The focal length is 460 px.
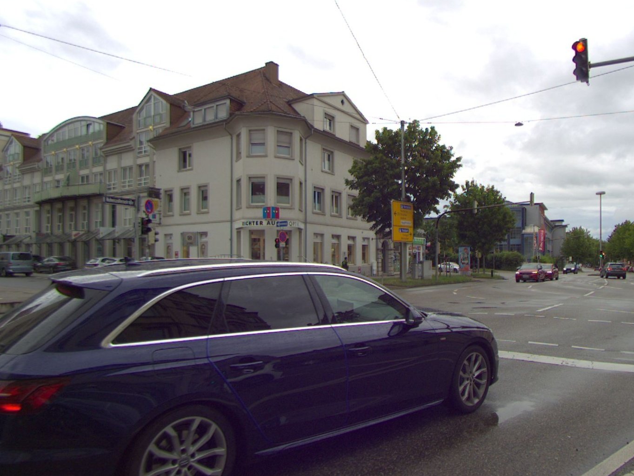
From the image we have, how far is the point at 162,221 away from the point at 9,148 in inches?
1265

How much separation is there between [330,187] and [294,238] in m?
7.35

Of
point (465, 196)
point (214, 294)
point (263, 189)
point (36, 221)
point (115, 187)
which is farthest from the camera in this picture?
point (36, 221)

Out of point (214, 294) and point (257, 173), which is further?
point (257, 173)

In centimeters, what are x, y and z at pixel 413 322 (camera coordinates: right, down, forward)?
(77, 64, 358)

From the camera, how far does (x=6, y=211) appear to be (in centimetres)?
5880

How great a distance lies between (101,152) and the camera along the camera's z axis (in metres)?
46.7

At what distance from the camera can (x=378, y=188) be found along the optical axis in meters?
31.0

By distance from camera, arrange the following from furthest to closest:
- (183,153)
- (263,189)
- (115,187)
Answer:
(115,187)
(183,153)
(263,189)

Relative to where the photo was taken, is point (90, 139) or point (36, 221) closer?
point (90, 139)

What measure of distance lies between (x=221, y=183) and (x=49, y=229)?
1105 inches

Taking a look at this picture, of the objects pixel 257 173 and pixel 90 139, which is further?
pixel 90 139

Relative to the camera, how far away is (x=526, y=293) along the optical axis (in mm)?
17293

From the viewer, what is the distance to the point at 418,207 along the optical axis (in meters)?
31.4

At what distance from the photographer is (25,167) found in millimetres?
55267

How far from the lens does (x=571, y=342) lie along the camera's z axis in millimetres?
7610

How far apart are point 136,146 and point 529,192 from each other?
34.7 meters

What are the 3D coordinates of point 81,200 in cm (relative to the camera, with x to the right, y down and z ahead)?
(-2383, -366, 4887)

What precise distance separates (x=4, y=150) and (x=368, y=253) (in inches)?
1862

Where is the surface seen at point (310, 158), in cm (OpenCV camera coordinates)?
(-42, -600, 3643)

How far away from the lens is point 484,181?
48.7m

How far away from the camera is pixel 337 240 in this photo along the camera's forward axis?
129 ft

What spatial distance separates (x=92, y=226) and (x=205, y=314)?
164 feet
